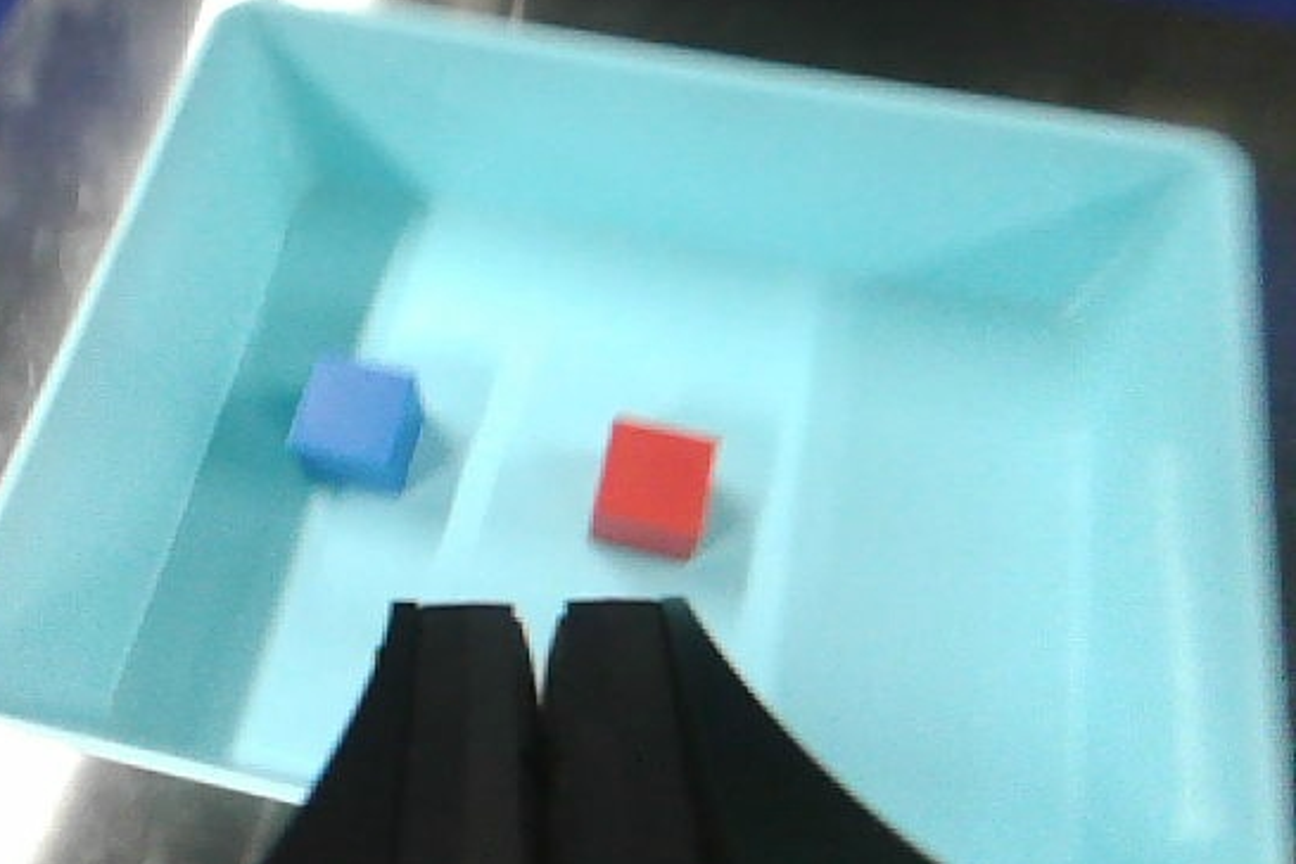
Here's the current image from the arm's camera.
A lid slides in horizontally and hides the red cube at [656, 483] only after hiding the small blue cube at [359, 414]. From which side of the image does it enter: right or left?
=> Left.
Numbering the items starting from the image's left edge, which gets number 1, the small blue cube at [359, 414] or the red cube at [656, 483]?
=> The small blue cube.
